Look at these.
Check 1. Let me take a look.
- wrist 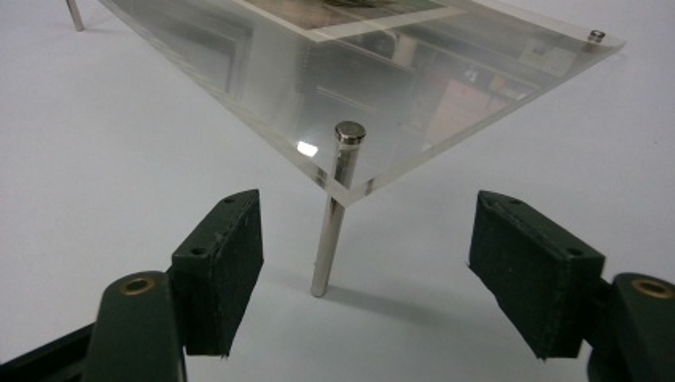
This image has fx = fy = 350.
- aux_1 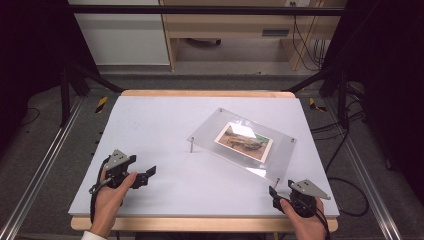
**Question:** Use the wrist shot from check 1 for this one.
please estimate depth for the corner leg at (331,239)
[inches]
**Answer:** 4.0 inches

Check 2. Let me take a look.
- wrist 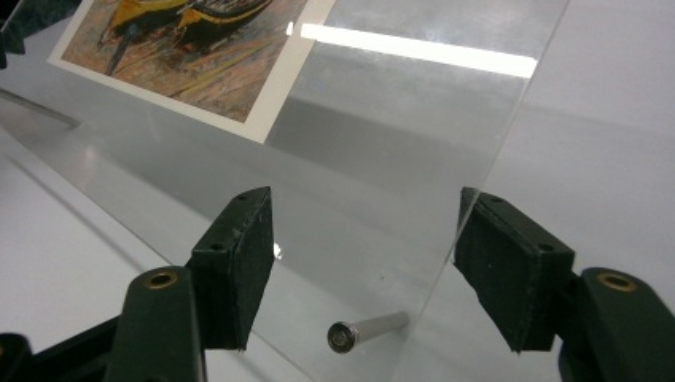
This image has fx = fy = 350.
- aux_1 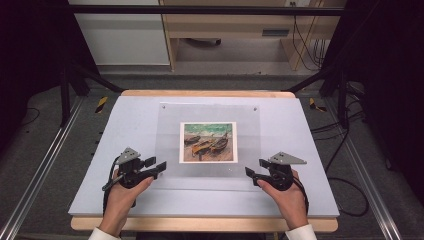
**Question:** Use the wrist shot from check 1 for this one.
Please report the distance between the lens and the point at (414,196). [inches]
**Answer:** 6.0 inches

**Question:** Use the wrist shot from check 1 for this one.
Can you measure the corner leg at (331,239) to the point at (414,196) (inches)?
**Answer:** 2.5 inches

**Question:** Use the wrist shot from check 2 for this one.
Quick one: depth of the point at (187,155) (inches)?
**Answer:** 9.4 inches

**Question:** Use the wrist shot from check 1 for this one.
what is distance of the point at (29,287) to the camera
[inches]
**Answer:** 5.2 inches

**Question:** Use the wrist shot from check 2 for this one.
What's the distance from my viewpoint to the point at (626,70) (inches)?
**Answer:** 8.8 inches

